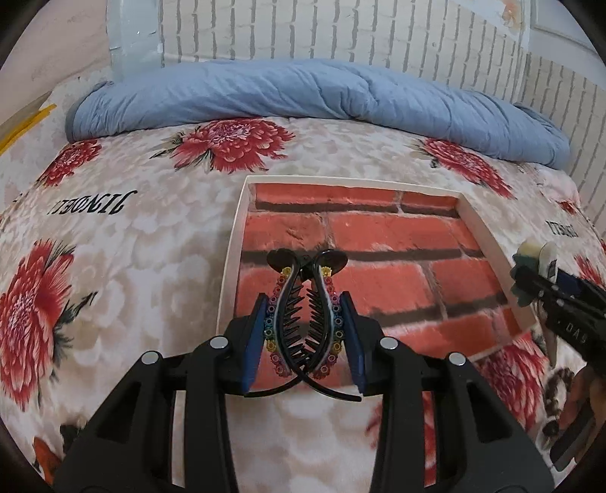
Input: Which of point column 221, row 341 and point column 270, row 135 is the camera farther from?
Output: point column 270, row 135
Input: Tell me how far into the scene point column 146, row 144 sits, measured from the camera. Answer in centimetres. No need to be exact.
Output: 44
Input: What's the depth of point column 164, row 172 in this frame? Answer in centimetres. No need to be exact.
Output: 35
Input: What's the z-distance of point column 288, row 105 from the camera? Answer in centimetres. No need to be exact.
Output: 51
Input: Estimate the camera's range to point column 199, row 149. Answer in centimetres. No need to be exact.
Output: 40
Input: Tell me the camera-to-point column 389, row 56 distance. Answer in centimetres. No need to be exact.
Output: 72
